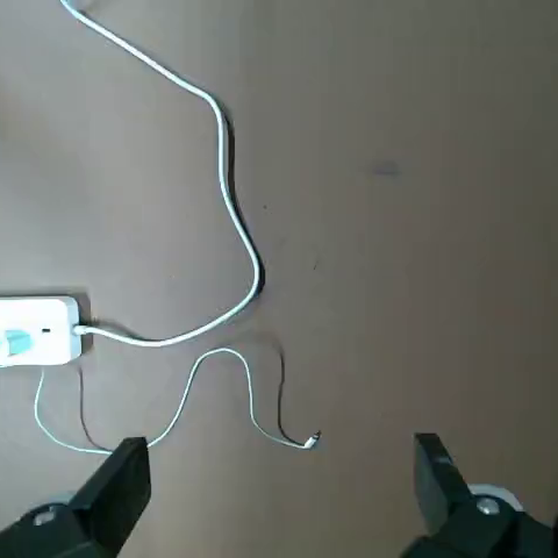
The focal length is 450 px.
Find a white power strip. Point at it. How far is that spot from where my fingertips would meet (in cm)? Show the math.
Where the fingertips would meet: at (286, 438), depth ≈ 15.6 cm
White power strip: at (13, 330), depth ≈ 58.5 cm
Forward = object depth - fingertip depth = 58.5 - 15.6 = 42.9 cm
Right of the fingertips ≈ -38.1 cm
Down from the fingertips ≈ 1.1 cm
Straight-line distance = √(forward² + right² + down²) = √(42.9² + (-38.1)² + 1.1²) = 57.4 cm
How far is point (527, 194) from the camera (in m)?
0.574
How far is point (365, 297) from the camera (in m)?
0.596
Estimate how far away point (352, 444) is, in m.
0.620
